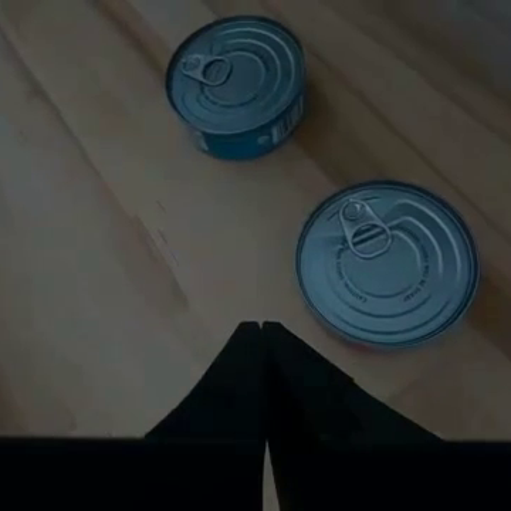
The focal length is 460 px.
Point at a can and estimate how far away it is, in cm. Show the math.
Location: (236, 64)
Edge pixels: (166, 88), (304, 88)
Size in pixels = 304 − 166 = 138 px
Physical size ≈ 8.4 cm
Distance = focal length × physical size / size in pixels = 460 × 8.4 / 138 = 28.0 cm
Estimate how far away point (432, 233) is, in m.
0.22
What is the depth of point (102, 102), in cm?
33.2
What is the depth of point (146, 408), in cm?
25.9
